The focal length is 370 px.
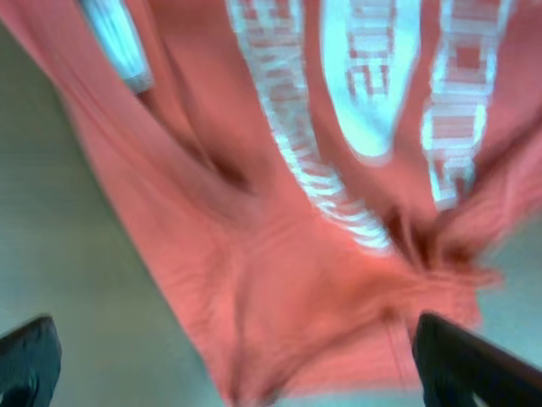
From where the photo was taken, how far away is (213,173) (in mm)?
202

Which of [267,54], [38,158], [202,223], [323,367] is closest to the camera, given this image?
[38,158]

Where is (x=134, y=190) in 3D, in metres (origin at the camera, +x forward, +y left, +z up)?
(0.190, 0.073, 0.007)

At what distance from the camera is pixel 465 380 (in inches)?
3.09

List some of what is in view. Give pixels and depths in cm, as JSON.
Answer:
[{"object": "shirt", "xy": [330, 226], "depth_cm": 24.5}]

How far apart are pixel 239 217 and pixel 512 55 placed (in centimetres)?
20.2

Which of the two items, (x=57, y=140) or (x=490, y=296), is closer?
(x=57, y=140)

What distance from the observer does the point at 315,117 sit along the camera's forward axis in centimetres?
21.2

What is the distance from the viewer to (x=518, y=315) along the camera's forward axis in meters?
0.370

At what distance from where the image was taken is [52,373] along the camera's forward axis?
3.45 inches

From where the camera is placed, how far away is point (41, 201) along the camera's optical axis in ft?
0.573

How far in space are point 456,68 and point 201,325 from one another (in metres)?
0.228

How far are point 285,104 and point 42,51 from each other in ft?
0.392

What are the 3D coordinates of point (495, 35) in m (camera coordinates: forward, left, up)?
(0.235, -0.136, 0.103)

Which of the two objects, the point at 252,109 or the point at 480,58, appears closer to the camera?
the point at 252,109

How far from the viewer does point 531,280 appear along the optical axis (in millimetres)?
353

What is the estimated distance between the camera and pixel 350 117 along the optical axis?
22.0 centimetres

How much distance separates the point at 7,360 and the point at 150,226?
0.436 ft
